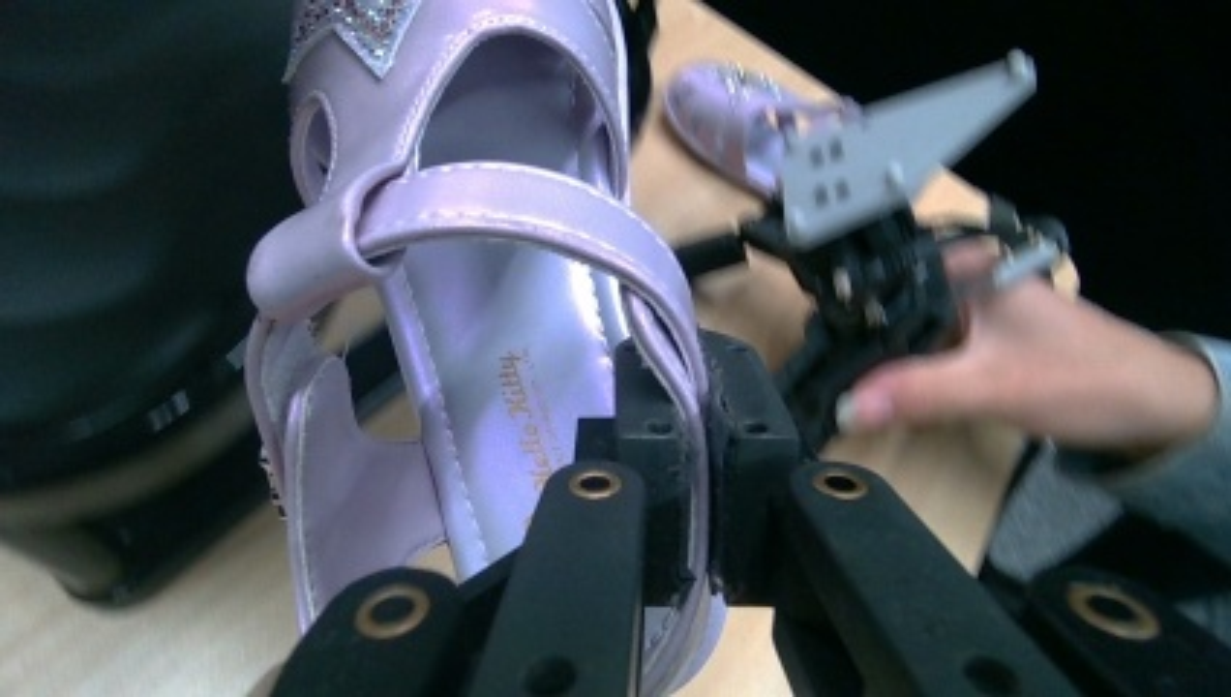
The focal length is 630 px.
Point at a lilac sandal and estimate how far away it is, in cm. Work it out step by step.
Pixel: (733, 111)
Endpoints: (736, 182), (769, 76)
Apparent span = √((769 - 736)² + (182 - 76)²) = 111 px
Real span ≈ 6.6 cm
Depth = focal length × real span / apparent span = 630 × 6.6 / 111 = 37.5 cm
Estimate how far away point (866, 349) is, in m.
0.253
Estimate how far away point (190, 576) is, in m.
0.216
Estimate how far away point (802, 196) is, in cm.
23.9
